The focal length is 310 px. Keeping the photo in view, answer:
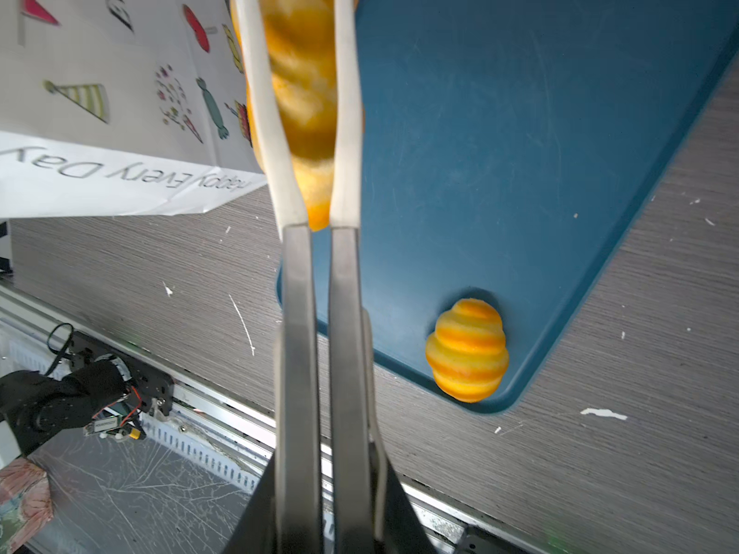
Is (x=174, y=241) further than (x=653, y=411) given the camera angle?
Yes

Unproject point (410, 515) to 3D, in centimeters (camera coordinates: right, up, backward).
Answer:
(0.8, -4.6, -6.5)

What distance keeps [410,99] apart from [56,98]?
0.815ft

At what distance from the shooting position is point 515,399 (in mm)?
314

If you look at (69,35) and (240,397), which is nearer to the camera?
(69,35)

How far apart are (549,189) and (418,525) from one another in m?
0.28

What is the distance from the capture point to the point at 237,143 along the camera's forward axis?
0.835ft

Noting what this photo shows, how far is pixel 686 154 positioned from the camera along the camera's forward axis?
26.8 cm

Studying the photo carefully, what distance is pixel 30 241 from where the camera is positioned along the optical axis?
1.386 ft

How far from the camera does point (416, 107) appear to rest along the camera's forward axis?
28.4 cm

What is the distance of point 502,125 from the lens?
277mm

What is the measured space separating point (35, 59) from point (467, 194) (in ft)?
0.94

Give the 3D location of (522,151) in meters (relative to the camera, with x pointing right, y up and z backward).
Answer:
(0.124, 0.098, -0.278)

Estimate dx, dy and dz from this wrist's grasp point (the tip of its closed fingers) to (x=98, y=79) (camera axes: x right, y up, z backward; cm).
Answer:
(-12.1, 14.4, -4.6)

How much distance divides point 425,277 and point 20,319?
0.67 meters

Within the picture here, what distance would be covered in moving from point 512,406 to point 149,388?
0.46 m

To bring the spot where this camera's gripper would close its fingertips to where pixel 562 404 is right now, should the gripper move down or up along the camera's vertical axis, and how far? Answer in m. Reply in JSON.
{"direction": "down", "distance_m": 0.062}

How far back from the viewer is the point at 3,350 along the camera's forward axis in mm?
482

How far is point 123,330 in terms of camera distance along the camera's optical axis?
0.42m

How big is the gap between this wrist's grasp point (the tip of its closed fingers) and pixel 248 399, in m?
0.35

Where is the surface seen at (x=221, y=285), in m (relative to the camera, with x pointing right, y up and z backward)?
(-0.187, -0.010, -0.369)

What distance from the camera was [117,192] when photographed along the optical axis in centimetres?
18.6

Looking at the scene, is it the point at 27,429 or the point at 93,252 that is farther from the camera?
the point at 93,252

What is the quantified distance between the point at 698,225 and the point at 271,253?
370mm

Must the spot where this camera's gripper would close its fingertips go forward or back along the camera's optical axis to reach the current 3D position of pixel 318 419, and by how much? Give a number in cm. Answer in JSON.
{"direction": "back", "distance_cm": 2.5}

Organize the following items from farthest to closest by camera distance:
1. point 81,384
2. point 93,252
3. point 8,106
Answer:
point 93,252 → point 81,384 → point 8,106

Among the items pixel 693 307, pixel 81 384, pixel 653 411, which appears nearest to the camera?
pixel 693 307
